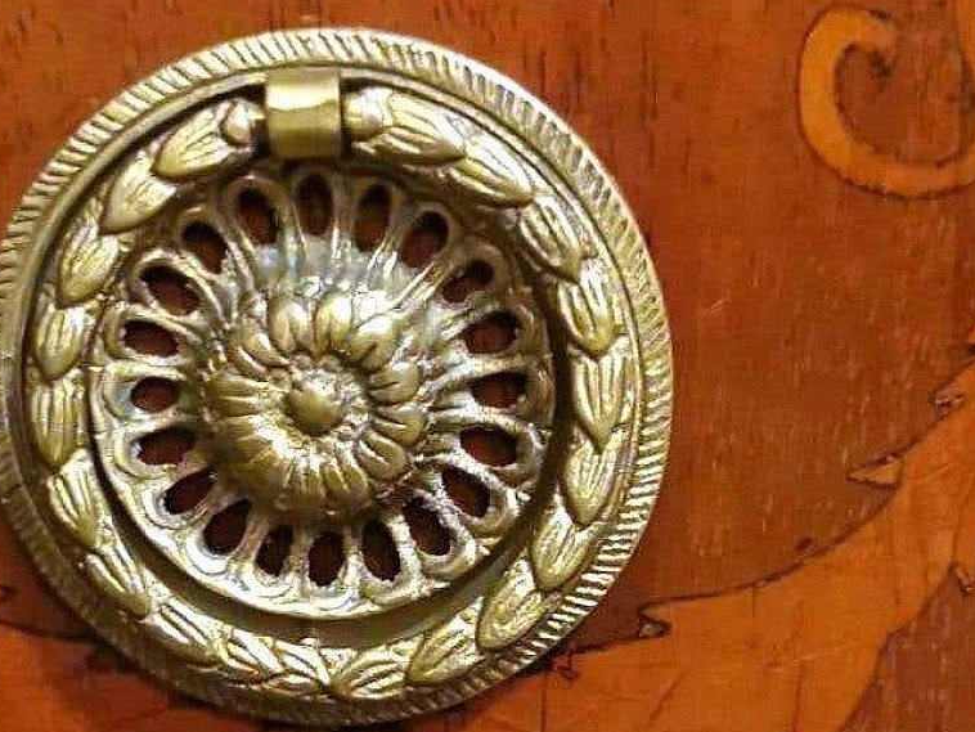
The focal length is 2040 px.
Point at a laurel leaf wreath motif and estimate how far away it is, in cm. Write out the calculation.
Location: (439, 170)
Edge pixels: (25, 398), (634, 389)
Span in pixels = √((634 − 25)² + (398 − 389)²) = 609 px
True span ≈ 5.2 cm
Distance = focal length × true span / span in pixels = 2040 × 5.2 / 609 = 17.4 cm
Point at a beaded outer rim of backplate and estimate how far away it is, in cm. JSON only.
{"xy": [413, 144], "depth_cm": 17.0}
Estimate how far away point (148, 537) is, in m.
0.178
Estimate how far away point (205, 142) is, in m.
0.171
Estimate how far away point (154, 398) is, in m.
0.182
